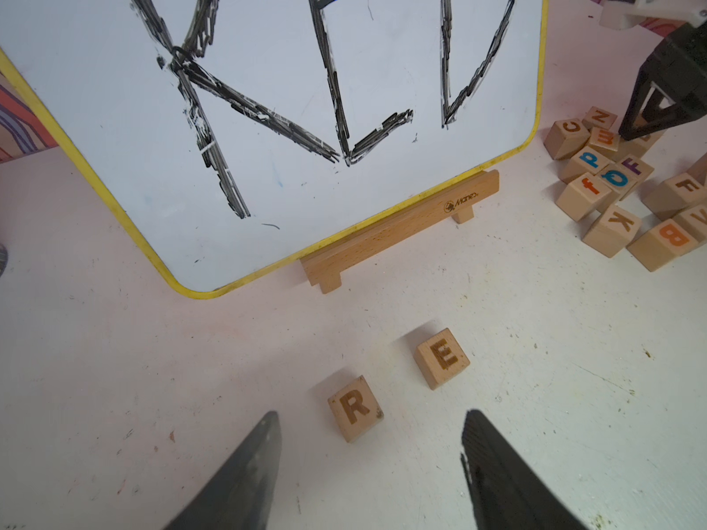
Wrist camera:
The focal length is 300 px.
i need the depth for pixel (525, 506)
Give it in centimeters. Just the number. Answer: 6
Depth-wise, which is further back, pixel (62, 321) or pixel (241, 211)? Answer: pixel (62, 321)
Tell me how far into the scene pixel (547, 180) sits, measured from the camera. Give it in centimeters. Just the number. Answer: 32
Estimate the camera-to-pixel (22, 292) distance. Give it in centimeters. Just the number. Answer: 31
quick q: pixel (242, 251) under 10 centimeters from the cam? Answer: Nope.
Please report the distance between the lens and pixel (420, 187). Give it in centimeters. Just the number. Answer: 25
